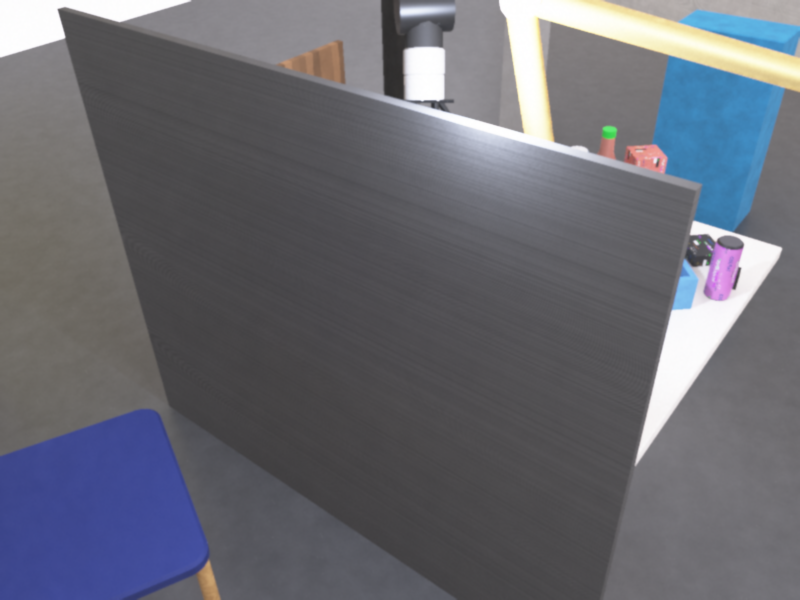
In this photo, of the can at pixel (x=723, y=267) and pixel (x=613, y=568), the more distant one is pixel (x=613, y=568).
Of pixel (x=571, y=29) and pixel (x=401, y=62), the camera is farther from pixel (x=571, y=29).
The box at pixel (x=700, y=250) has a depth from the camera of 5.5 feet.
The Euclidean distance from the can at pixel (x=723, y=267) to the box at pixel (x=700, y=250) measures 0.5 feet.
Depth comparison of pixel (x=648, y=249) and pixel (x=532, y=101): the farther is pixel (x=532, y=101).
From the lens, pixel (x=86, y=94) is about 5.5 feet away.
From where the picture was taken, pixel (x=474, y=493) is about 4.9 feet away.
